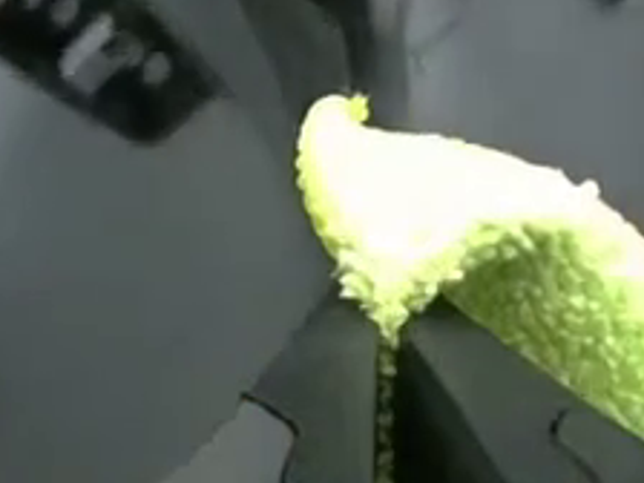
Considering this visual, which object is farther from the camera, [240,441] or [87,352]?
[87,352]

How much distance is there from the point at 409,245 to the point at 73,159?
15.59 inches

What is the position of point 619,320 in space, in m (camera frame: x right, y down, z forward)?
(0.032, 0.008, 0.104)

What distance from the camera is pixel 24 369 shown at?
375 mm

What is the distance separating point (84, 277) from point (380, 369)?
0.34m

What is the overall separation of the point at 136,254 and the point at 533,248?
329 millimetres

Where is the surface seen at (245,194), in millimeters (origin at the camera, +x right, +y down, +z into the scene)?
(-36, -23, 433)

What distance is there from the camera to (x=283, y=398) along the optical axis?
0.08 metres

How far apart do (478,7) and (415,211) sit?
1.455 ft

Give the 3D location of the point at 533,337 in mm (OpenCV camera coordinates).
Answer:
(24, 11, 107)

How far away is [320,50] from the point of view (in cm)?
17.4

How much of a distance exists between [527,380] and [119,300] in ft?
1.09

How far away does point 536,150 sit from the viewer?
0.43m

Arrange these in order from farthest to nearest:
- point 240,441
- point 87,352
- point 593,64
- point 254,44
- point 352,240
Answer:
1. point 593,64
2. point 87,352
3. point 254,44
4. point 352,240
5. point 240,441

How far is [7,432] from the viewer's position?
354mm

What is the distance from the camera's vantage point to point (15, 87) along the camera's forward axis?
1.704 ft

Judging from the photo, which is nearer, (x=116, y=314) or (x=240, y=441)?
(x=240, y=441)

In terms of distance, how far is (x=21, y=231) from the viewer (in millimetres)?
433

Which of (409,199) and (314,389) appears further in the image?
(409,199)

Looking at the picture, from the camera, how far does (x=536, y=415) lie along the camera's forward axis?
2.91 inches

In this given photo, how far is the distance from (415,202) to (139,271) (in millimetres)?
315

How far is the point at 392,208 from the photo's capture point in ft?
0.34

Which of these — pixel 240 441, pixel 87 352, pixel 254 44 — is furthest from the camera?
pixel 87 352
